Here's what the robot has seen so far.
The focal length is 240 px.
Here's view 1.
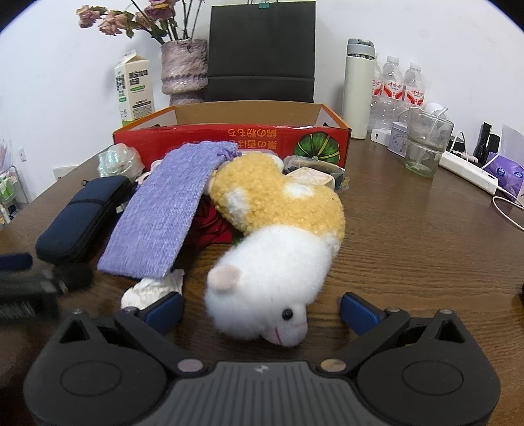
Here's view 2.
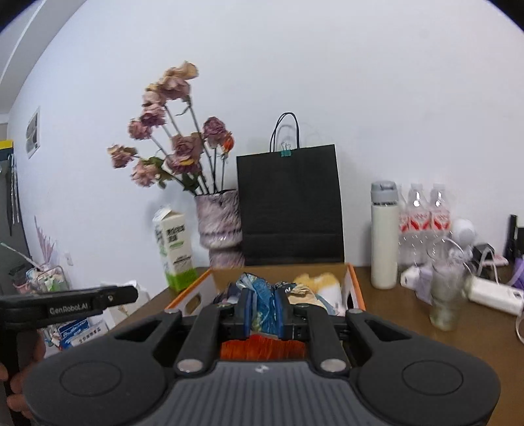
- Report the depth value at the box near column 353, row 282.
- 425 millimeters
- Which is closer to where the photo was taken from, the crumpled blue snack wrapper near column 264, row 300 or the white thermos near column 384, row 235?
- the crumpled blue snack wrapper
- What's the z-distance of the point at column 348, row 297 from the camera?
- 425 millimeters
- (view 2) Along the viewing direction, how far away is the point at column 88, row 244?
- 1090 millimeters
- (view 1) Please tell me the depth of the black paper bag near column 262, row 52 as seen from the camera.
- 440 millimeters
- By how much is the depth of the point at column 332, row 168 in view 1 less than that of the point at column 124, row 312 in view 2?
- 854 millimeters
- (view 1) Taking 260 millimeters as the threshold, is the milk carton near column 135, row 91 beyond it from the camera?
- yep
